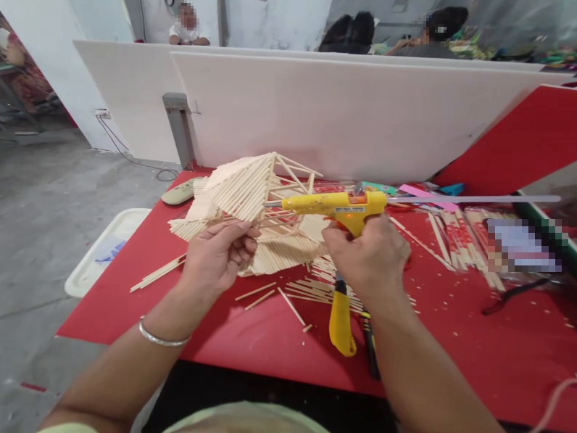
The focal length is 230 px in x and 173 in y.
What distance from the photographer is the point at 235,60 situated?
39.0cm

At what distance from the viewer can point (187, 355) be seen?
1.140 ft

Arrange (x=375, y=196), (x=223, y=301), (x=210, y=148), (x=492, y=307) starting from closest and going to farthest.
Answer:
1. (x=375, y=196)
2. (x=223, y=301)
3. (x=492, y=307)
4. (x=210, y=148)

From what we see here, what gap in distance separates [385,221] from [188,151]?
23.45 inches

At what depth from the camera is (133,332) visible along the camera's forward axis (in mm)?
235

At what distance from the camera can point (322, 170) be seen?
0.710m

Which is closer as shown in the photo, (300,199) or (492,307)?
(300,199)

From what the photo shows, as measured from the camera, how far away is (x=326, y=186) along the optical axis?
27.80 inches

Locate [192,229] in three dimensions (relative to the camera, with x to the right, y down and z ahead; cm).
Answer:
(-14.9, 2.9, 33.5)

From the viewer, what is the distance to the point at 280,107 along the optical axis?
0.496 m

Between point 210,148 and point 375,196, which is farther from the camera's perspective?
point 210,148

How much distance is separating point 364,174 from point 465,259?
357 millimetres

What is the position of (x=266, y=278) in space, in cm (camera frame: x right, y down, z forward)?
(-4.7, 16.7, 47.1)

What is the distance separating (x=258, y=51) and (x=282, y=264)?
0.499 meters

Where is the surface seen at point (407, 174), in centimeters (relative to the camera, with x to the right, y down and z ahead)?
(33.1, -16.3, 72.9)

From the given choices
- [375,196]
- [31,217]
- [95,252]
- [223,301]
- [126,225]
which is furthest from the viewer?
[31,217]

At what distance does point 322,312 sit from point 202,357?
222mm

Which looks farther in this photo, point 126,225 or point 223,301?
point 126,225

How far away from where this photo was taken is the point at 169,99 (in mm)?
478

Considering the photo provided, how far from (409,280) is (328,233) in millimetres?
358

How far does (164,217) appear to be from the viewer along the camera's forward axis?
0.516 metres

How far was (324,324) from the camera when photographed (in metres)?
0.429

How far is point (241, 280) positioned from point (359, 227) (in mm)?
296
